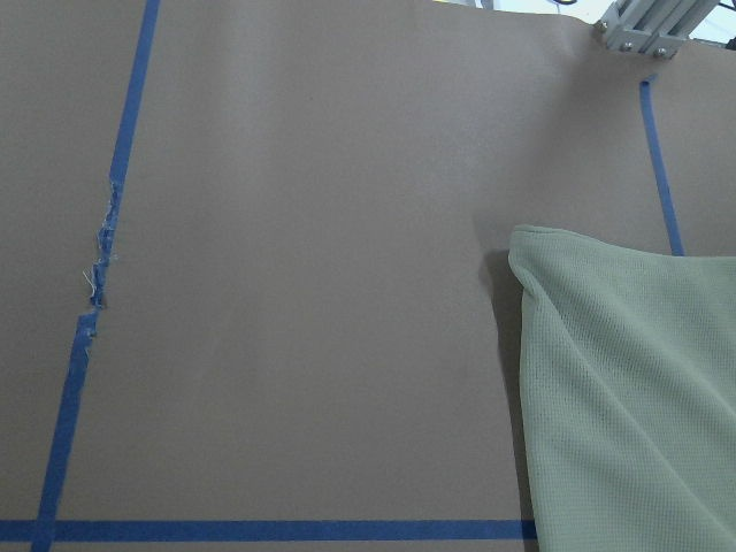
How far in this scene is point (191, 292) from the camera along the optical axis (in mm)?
321

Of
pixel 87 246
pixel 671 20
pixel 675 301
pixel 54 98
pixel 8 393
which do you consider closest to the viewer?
pixel 8 393

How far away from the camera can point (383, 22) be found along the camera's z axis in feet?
1.393

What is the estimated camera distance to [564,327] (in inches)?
14.02

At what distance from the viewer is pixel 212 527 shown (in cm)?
27.9

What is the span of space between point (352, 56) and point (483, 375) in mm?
255

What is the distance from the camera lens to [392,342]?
1.089 feet

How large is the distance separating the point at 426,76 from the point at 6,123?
0.952ft

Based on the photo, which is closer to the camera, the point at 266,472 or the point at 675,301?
the point at 266,472

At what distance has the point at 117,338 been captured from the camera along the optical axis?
30.4cm

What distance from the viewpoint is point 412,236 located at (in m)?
0.361

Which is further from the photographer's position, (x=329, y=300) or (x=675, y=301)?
(x=675, y=301)

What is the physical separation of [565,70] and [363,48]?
16.8 cm

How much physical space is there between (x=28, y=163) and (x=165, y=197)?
0.085 meters

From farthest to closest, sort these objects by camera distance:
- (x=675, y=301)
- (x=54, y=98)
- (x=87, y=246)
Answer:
(x=675, y=301) > (x=54, y=98) > (x=87, y=246)

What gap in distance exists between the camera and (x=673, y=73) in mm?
462

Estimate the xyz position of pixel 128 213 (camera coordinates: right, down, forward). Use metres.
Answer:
(-0.149, -0.041, 0.332)

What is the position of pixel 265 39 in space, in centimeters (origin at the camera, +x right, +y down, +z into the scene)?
(-7.7, -17.8, 39.8)

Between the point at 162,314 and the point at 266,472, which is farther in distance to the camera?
the point at 162,314

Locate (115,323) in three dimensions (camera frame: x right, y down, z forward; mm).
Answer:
(-145, 26, 307)

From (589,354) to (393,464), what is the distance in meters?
0.150

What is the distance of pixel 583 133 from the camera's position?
420 millimetres

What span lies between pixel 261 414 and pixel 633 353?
9.66 inches
